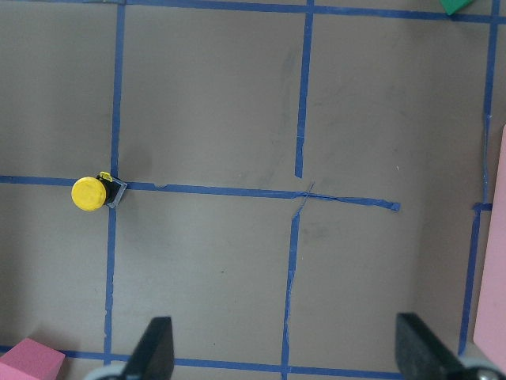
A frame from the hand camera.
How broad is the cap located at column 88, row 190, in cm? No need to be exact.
~4 cm

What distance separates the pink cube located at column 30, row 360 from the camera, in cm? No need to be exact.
~48 cm

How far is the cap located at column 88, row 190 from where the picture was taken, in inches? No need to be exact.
~16 in

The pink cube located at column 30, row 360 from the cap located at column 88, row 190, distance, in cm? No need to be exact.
~25 cm

